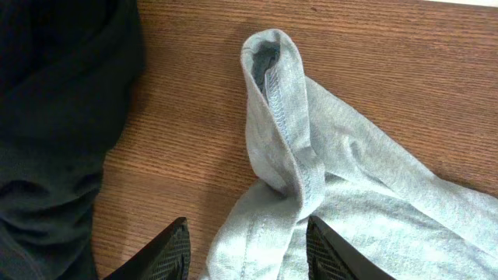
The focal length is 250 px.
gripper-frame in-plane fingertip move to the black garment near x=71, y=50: 10.5 cm left, then 5.5 cm up
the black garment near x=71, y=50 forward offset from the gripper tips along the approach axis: 8.6 cm
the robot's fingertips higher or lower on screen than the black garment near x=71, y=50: lower
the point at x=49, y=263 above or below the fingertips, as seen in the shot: below
